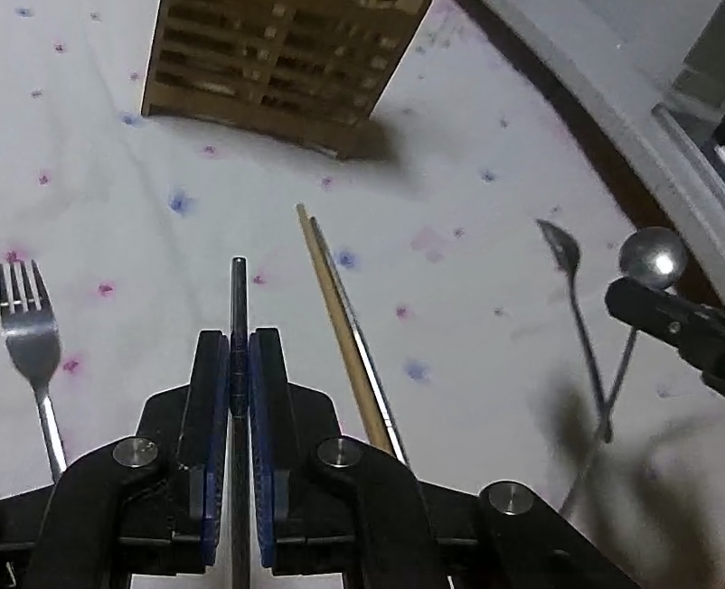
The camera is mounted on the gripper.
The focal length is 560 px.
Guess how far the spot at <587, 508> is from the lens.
Somewhere near 0.294 meters.
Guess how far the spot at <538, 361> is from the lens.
Somewhere near 0.341 meters.
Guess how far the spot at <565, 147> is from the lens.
Somewhere near 0.532 meters.
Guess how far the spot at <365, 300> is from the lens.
Somewhere near 0.307 meters.
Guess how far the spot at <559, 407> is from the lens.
Somewhere near 0.327 meters.
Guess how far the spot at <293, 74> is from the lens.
Somewhere near 0.309 meters.
